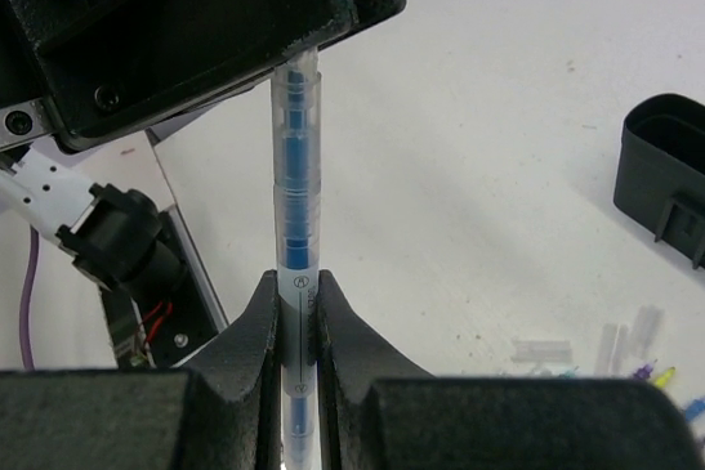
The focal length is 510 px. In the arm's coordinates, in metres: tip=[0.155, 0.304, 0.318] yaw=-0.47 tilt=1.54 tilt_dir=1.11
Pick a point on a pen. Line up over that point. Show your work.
Pen: pixel (297, 187)
Going straight down, the gripper lands at: (301, 268)
Gap right in the picture ≈ 0.017 m
Gap up in the picture ≈ -0.011 m (measured parallel to the ground, though from here the point appears above the landing spot)
Picture right, in the arm's axes = (cos(yaw), sin(yaw)) = (cos(-0.47), sin(-0.47)) = (0.892, -0.453)
Picture up, in the arm's axes = (-sin(yaw), cos(yaw)) = (0.453, 0.892)
Move = gap right · picture right + gap up · picture up = 0.017 · (0.892, -0.453) + (-0.011) · (0.453, 0.892) = (0.010, -0.018) m
New position = tip + move = (0.155, 0.304) + (0.010, -0.018) = (0.165, 0.286) m
Distance to move = √(0.010² + (-0.018)²) = 0.021 m
Lined up to begin with (within 0.02 m)? 0.021 ≥ 0.02, so no
